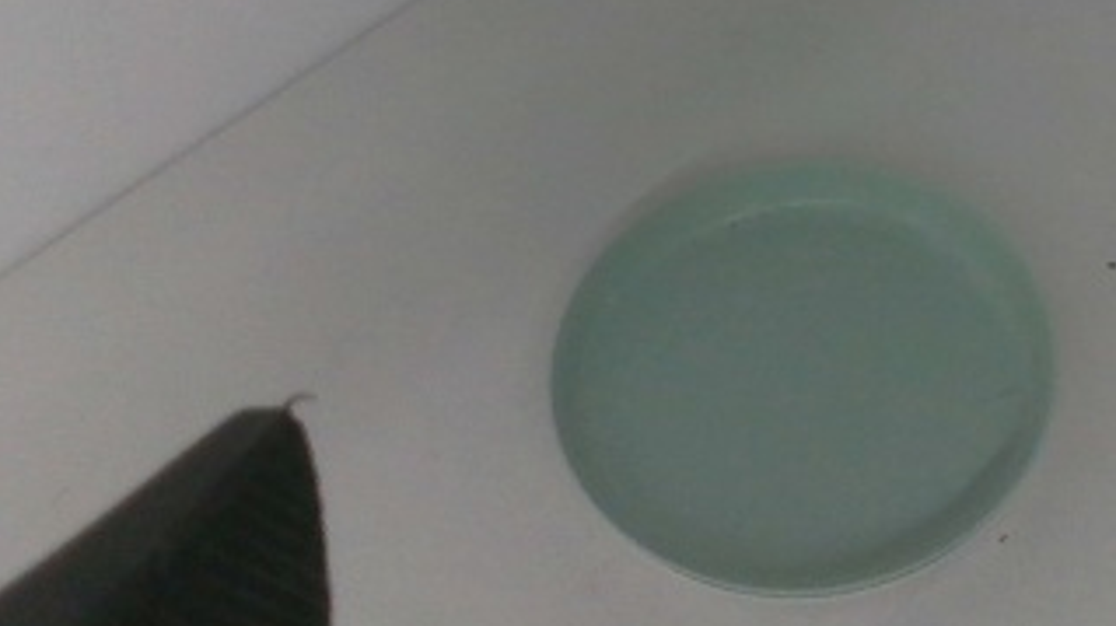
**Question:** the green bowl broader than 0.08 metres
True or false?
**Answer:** true

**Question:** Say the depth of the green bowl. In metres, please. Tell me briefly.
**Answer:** About 0.601 metres.

